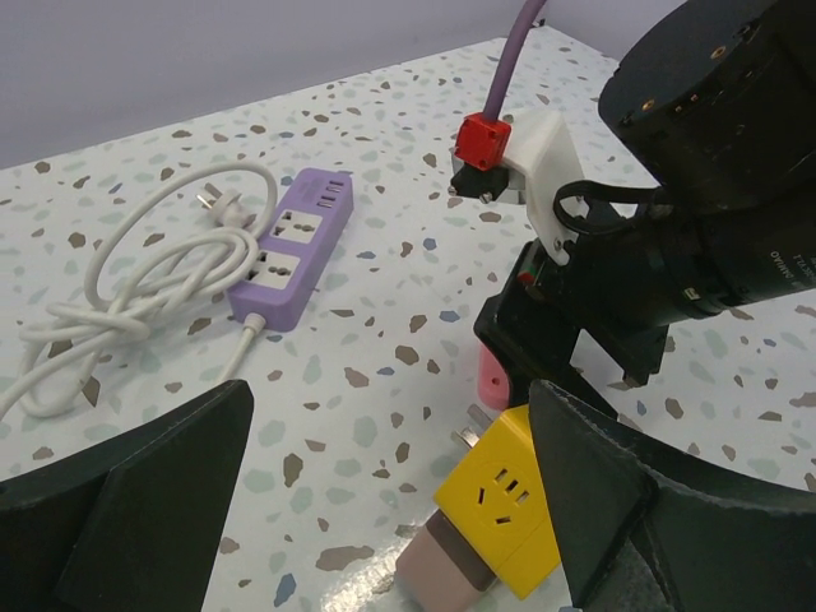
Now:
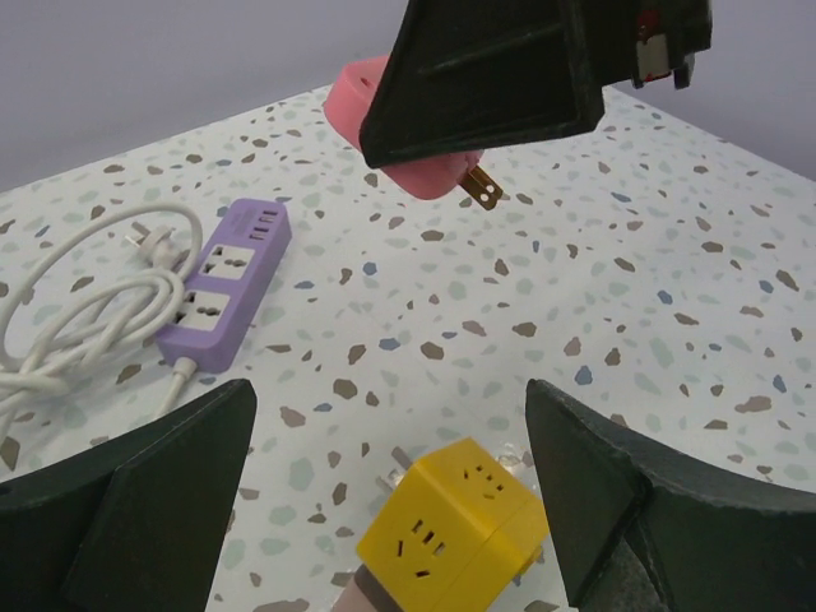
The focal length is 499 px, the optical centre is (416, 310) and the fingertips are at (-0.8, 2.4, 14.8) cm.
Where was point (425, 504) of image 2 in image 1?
[510, 454]
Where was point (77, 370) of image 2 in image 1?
[157, 316]
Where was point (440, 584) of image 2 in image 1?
[521, 531]
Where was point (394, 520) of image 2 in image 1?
[477, 469]
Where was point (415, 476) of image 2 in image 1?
[500, 427]
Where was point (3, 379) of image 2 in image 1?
[94, 316]
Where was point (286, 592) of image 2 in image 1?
[352, 538]
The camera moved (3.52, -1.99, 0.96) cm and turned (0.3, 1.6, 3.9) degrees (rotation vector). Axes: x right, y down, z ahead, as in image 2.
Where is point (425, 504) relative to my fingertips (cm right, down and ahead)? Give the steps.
Match in image 1: (510, 454)
Lens distortion: small
Corrected for the turn = (510, 454) rotated by (-0.3, -1.6, -3.9) degrees = (505, 450)
Parallax in x = 505 - 425 = 80 px
Pixels from centre = 505 - 416 = 89 px
Depth = (focal length * move right - pixels from centre * move ahead) / parallax = (499 * 3.52 - 89 * 0.96) / 80 = (1756.48 - 85.44) / 80 = 1671.04 / 80 = 20.9 cm
Right of the camera = (x - centre x) * depth / focal length = (425 - 416) * 20.9 / 499 = 0.4 cm
Down from the camera = (y - centre y) * depth / focal length = (504 - 310) * 20.9 / 499 = 8.1 cm
Offset = (right, down, depth) - fingertips = (0.4, 8.1, 20.9) - (-0.8, 2.4, 14.8) = (1.2, 5.7, 6.1) cm
Between the fingers? no
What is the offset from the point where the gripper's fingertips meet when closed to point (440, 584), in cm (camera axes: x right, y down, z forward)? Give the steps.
Match in image 1: (521, 531)
Lens distortion: small
Corrected for the turn = (521, 531) rotated by (-0.3, -1.6, -3.9) degrees = (522, 526)
Parallax in x = 522 - 440 = 82 px
Pixels from centre = 522 - 416 = 106 px
Depth = (focal length * move right - pixels from centre * move ahead) / parallax = (499 * 3.52 - 106 * 0.96) / 82 = (1756.48 - 101.76) / 82 = 1654.72 / 82 = 20.2 cm
Right of the camera = (x - centre x) * depth / focal length = (440 - 416) * 20.2 / 499 = 1.0 cm
Down from the camera = (y - centre y) * depth / focal length = (584 - 310) * 20.2 / 499 = 11.1 cm
Offset = (right, down, depth) - fingertips = (1.0, 11.1, 20.2) - (-0.8, 2.4, 14.8) = (1.8, 8.7, 5.4) cm
Between the fingers? no
